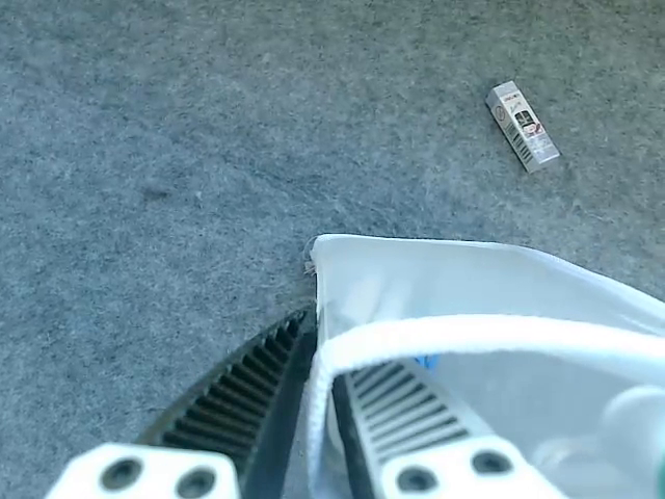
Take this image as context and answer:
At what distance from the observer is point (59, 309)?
0.275 m

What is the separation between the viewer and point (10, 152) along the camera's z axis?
303mm

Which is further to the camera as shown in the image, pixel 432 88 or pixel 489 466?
pixel 432 88

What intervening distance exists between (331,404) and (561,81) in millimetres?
299

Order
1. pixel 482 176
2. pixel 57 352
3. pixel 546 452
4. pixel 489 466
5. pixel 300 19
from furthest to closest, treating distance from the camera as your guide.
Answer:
pixel 300 19 > pixel 482 176 > pixel 57 352 > pixel 546 452 > pixel 489 466

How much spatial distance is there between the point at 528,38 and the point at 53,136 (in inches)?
12.83

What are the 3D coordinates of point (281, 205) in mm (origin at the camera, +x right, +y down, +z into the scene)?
(-32, -28, 293)

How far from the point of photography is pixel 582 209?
0.293 m

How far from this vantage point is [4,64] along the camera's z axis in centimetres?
32.0

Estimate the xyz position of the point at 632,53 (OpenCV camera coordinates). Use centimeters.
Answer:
(20.8, -13.6, 32.5)

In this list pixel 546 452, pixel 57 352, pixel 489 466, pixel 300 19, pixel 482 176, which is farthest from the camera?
pixel 300 19

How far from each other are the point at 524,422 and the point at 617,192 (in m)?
0.158

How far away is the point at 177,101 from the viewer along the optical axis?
12.34 inches

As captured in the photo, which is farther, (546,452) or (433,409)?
(546,452)

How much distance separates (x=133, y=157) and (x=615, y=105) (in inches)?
12.54

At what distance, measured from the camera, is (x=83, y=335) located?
0.890 ft

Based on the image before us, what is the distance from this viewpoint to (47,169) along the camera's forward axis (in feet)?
0.983

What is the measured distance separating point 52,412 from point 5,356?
4.4cm

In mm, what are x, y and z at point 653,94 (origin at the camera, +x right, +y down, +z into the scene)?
(216, -105, 317)

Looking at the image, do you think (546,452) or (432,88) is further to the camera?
(432,88)

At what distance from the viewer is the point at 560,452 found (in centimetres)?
23.9

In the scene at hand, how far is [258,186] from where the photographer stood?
0.296m

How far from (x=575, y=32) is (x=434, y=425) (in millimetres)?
338
